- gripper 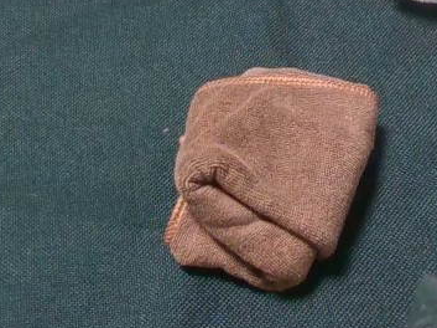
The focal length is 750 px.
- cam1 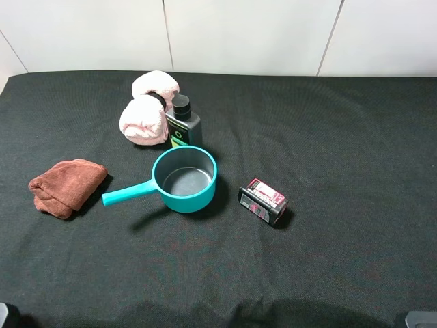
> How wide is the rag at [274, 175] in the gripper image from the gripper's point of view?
8.8 cm
